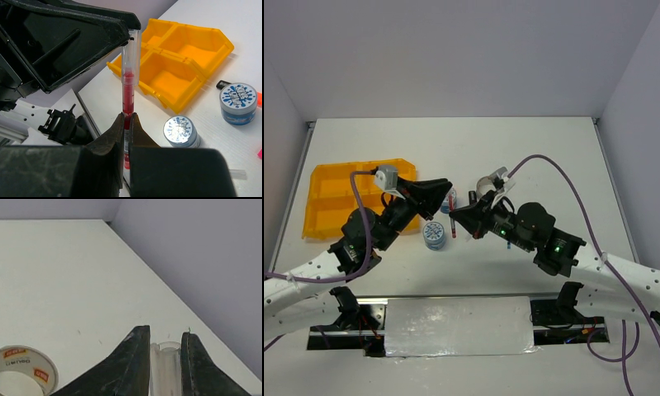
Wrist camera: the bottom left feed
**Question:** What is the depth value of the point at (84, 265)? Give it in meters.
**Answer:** About 0.769 m

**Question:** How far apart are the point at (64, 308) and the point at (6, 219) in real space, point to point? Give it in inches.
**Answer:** About 9.6 in

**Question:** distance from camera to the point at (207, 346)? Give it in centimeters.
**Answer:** About 74.3 cm

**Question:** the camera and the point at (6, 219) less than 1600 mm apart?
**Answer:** Yes

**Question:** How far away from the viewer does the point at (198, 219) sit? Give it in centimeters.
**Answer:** About 81.6 cm

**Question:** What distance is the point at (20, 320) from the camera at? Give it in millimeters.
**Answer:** About 588 mm

